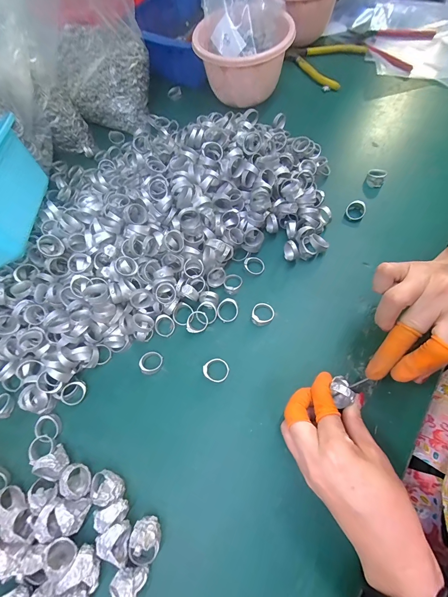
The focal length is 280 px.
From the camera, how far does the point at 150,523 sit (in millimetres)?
248

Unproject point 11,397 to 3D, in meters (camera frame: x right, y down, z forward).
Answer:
(-0.239, 0.111, 0.317)

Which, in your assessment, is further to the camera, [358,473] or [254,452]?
[254,452]

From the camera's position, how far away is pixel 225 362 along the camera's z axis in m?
0.308

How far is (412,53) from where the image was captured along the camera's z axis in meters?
0.500

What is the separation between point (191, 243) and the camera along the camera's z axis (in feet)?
1.087

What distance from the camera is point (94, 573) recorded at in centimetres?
23.8

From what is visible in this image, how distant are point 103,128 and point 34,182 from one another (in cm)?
21.6

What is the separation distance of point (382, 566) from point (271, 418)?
0.127 meters

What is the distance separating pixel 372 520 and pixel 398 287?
0.170 meters

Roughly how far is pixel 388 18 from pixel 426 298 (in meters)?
0.658

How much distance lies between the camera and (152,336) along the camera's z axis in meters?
0.331

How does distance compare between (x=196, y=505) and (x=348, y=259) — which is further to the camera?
(x=348, y=259)

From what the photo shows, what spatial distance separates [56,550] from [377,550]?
10.38 inches

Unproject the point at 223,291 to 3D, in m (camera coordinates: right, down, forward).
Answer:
(-0.001, -0.008, 0.346)

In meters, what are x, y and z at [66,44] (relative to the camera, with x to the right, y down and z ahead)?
(-0.270, -0.437, 0.485)

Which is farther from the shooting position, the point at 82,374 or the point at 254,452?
the point at 82,374

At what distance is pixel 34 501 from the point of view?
0.255 meters

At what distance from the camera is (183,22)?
1.982 feet

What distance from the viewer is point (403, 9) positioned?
22.04 inches

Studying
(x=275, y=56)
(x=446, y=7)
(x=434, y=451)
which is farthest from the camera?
(x=446, y=7)

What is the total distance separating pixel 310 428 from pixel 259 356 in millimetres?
92

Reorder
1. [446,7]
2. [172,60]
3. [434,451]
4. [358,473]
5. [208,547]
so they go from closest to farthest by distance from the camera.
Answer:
[358,473]
[208,547]
[434,451]
[172,60]
[446,7]
